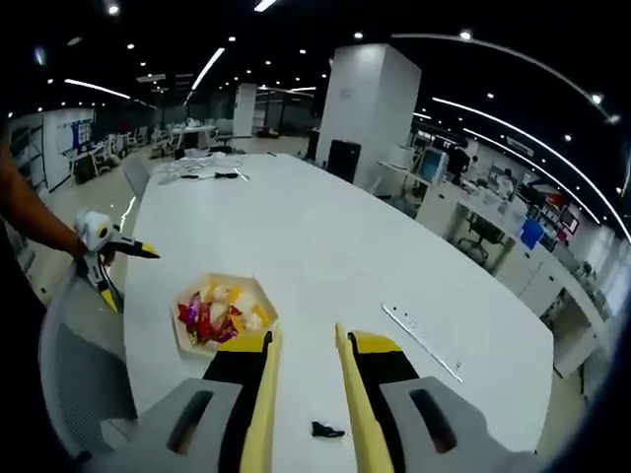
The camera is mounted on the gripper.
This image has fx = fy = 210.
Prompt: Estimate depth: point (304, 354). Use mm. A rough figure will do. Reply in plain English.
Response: Looks like 352 mm.

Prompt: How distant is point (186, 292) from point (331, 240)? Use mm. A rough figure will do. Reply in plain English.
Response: About 472 mm apart.

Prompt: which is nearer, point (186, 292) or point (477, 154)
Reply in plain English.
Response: Point (186, 292) is closer to the camera.

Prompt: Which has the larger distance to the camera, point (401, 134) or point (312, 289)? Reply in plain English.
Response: It would be point (401, 134).

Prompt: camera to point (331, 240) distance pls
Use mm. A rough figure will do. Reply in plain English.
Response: Approximately 694 mm.

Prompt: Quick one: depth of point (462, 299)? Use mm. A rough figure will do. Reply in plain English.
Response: Around 530 mm.

